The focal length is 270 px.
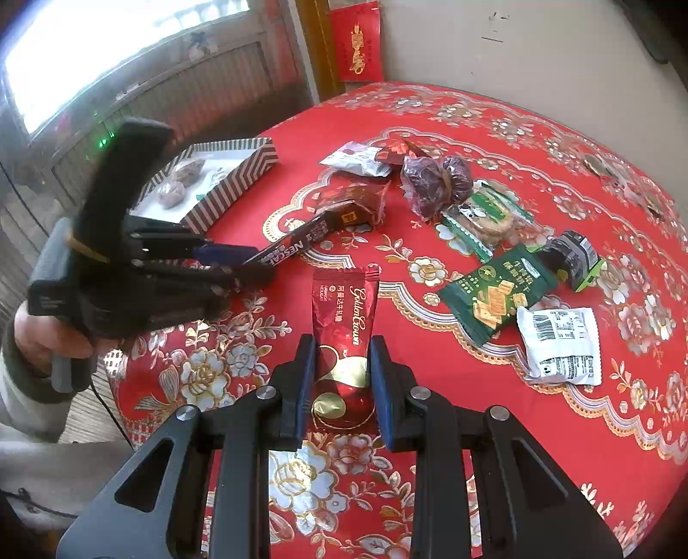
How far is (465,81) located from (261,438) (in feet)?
2.356

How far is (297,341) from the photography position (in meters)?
0.182

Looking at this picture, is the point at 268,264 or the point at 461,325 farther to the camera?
the point at 268,264

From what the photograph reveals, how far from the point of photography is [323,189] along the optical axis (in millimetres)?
280

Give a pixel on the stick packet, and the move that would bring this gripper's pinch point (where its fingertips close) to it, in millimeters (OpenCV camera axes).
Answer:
(297,245), offset (-38, -66, 90)

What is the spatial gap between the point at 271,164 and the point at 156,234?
0.698 ft

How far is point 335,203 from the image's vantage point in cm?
22.1

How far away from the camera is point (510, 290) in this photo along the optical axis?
0.536 ft

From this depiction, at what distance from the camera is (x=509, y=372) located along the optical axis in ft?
0.464

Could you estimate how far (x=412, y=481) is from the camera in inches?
4.58

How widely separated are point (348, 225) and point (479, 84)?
551 mm

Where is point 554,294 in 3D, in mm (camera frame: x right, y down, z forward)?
(173, 11, 162)

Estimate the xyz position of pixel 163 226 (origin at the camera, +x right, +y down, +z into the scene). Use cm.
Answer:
(-14.2, -4.3, 17.4)

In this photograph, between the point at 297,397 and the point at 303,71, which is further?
the point at 303,71

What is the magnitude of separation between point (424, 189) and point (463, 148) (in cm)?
16.1

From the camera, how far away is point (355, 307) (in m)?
0.125

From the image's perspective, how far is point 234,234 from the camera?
0.263 m

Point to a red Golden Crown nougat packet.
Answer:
[346,318]

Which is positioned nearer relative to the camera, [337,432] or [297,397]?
[297,397]
